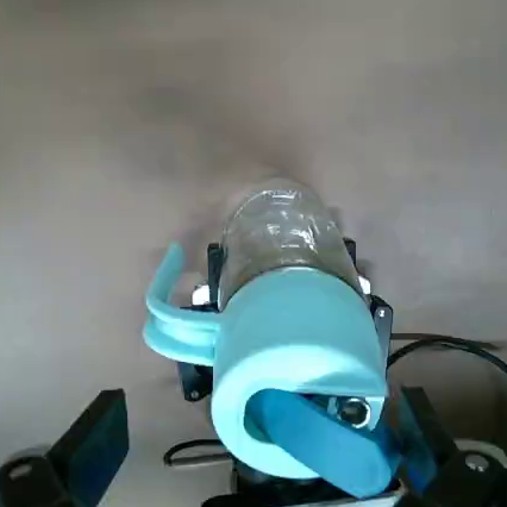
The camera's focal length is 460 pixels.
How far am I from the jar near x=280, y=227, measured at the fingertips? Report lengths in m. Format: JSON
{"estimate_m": 0.091}
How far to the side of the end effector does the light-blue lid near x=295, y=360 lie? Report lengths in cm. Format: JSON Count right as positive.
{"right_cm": 1.0}
